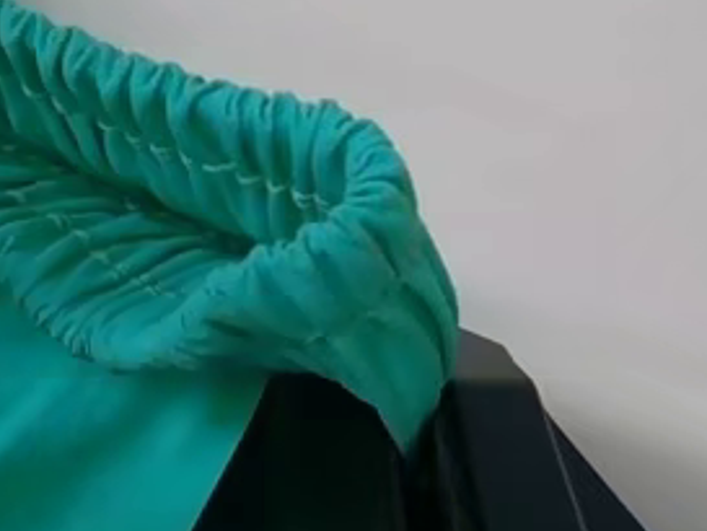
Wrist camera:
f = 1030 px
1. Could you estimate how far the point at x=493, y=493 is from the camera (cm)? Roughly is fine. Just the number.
6
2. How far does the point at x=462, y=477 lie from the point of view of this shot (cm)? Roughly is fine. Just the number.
7
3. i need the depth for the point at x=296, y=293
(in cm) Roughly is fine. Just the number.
7
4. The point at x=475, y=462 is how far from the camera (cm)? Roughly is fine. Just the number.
7
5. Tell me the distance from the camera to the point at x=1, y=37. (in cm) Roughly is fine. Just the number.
8
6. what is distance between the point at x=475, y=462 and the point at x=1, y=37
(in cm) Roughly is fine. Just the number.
5
